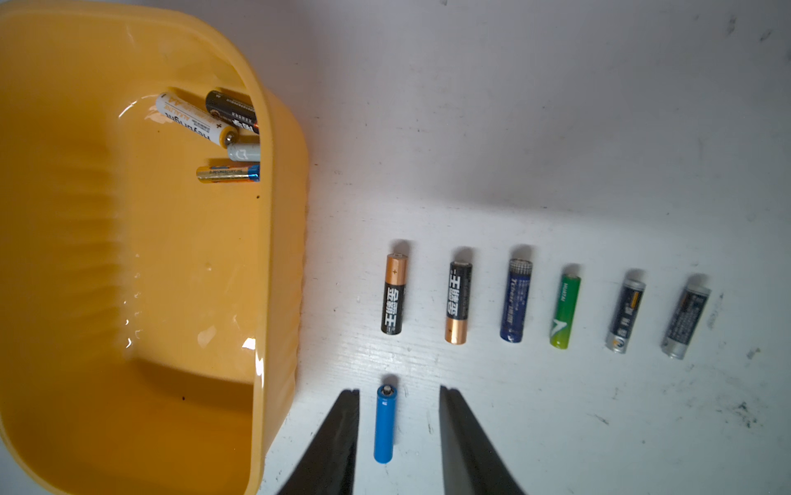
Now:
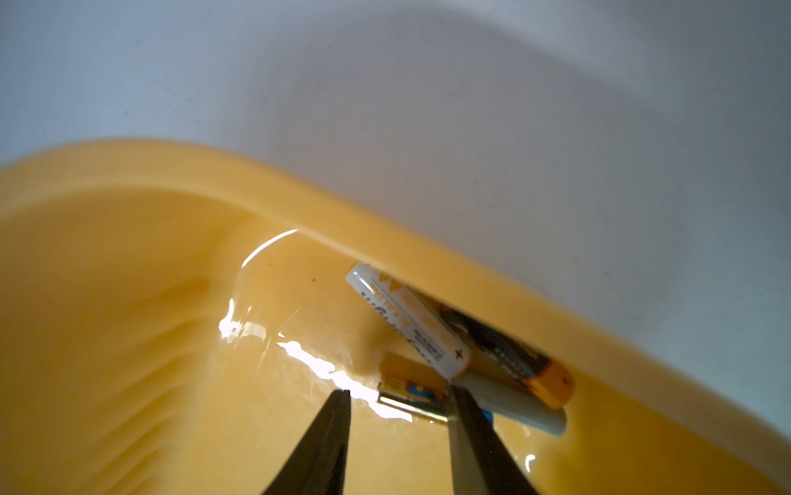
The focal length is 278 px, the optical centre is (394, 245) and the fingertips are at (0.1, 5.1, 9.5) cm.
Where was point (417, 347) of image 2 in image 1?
[198, 130]
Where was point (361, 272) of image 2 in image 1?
[161, 101]
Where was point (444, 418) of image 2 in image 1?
[235, 175]
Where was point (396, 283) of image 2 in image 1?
[177, 101]
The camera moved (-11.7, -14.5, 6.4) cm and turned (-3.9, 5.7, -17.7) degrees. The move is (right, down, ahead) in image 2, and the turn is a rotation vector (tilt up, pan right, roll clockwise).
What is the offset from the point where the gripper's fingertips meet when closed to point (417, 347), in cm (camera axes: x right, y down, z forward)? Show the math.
Same point in image 1: (198, 130)
Lens distortion: small
Without the rotation = (198, 130) rotated by (3.9, -5.7, 17.7) degrees = (199, 32)
Parallax in y = 32 − 347 = -315 px
Pixels from centre = 32 − 245 = -213 px
Depth = (focal length × move down − pixels from centre × move ahead) ÷ parallax = (278 × (-14.5) − (-213) × 6.4) ÷ (-315) = (-4031 − (-1363.2)) ÷ (-315) = -2667.8 ÷ (-315) = 8.5 cm
Right of the camera ≈ 0.7 cm
Down from the camera ≈ 2.9 cm
From the fingertips = (right, down, depth) − fingertips = (0.7, 2.9, 8.5) − (0.1, 5.1, 9.5) = (0.6, -2.2, -1.0) cm
Between the fingers? no
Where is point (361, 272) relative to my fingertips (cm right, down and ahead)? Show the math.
Same point in image 1: (161, 101)
Lens distortion: small
Without the rotation = (161, 101) rotated by (3.9, -5.7, 17.7) degrees = (164, -17)
Parallax in y = -17 − 272 = -289 px
Pixels from centre = -17 − 245 = -262 px
Depth = (focal length × move down − pixels from centre × move ahead) ÷ parallax = (278 × (-14.5) − (-262) × 6.4) ÷ (-289) = (-4031 − (-1676.8)) ÷ (-289) = -2354.2 ÷ (-289) = 8.1 cm
Right of the camera = (x − centre x) × depth ÷ focal length = (361 − 394) × 8.1 ÷ 278 = -1.0 cm
Down from the camera = (y − centre y) × depth ÷ focal length = (272 − 245) × 8.1 ÷ 278 = 0.8 cm
From the fingertips = (right, down, depth) − fingertips = (-1.0, 0.8, 8.1) − (0.1, 5.1, 9.5) = (-1.1, -4.3, -1.4) cm
Between the fingers? no
